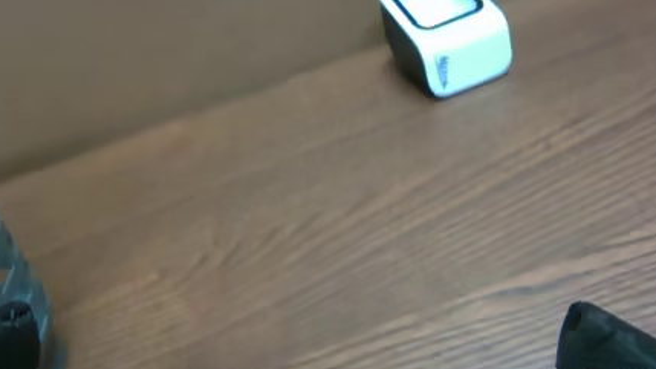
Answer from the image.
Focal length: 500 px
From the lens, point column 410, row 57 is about 19 inches away.
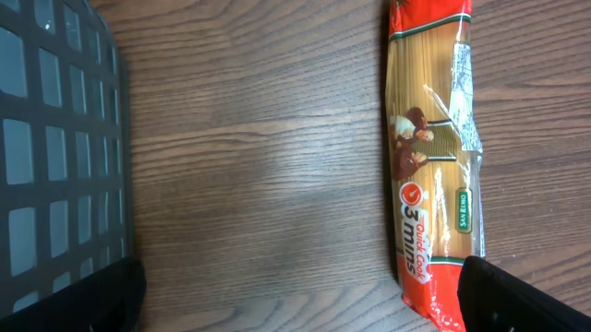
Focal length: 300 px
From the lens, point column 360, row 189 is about 11 inches away.
